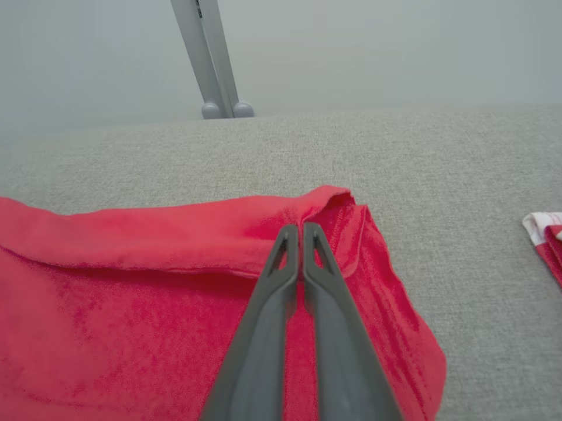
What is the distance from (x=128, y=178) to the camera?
244 mm

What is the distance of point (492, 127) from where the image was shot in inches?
10.23

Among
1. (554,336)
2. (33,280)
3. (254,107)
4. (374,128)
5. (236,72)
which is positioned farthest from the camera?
(254,107)

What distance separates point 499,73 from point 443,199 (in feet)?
1.631

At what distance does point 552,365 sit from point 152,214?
0.225m

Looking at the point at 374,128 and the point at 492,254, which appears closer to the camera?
the point at 492,254

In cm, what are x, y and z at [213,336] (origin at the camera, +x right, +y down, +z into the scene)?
(-3.2, 6.0, 13.9)

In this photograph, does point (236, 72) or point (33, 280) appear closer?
point (33, 280)

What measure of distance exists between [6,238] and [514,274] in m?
0.291

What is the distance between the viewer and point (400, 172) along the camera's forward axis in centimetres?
22.1

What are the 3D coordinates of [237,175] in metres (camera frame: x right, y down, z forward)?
(-0.035, -0.028, 0.234)

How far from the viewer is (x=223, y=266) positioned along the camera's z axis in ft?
0.468

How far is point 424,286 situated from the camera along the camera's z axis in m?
0.157

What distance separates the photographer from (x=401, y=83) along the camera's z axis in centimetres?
54.0

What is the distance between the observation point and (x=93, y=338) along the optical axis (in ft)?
0.454

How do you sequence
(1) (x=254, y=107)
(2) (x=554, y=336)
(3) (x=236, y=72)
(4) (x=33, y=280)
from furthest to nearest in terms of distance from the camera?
(1) (x=254, y=107)
(3) (x=236, y=72)
(4) (x=33, y=280)
(2) (x=554, y=336)

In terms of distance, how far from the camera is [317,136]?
0.878 feet

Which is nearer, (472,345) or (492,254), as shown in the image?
(472,345)

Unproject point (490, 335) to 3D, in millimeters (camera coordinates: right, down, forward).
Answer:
(103, 62, 137)

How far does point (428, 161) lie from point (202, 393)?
218 mm

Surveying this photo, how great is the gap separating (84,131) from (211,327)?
1.002ft

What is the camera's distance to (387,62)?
1.682ft

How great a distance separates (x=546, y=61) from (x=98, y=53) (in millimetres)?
828
